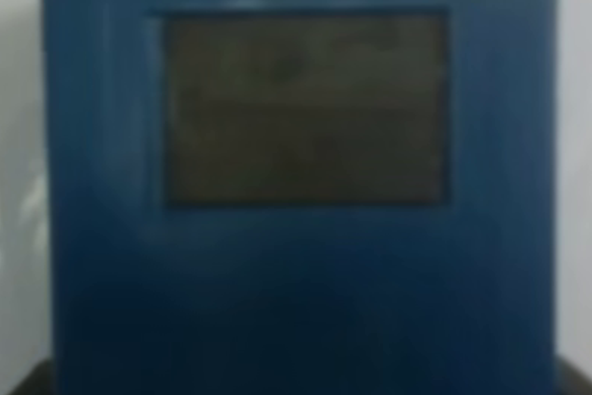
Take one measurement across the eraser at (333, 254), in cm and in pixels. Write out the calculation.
True size ≈ 5.2 cm
Endpoints: (51, 255), (552, 254)
Size in the image = √((552 − 51)² + (255 − 254)²) = 501 px
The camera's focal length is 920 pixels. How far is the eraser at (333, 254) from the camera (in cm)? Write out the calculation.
Depth = focal length × true size ÷ size in the image = 920 × 5.2 ÷ 501 = 9.5 cm
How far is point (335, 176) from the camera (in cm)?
9.4
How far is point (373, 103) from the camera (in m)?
0.094
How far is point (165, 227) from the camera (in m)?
0.095
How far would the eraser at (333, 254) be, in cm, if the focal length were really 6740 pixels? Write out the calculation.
Depth = focal length × true size ÷ size in the image = 6740 × 5.2 ÷ 501 = 70.0 cm
